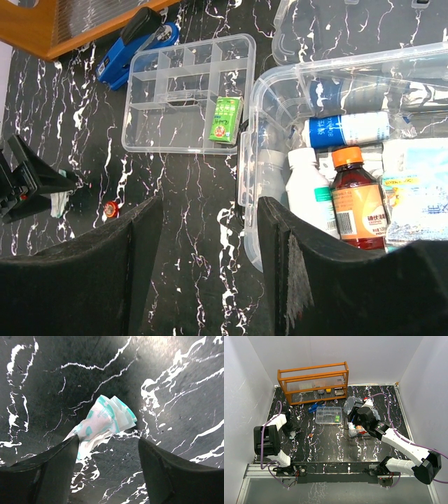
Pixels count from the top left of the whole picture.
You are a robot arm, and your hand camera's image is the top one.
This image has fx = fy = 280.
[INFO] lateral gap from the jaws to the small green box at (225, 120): right by 1.2 cm
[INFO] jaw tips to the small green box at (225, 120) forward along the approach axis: 18.8 cm
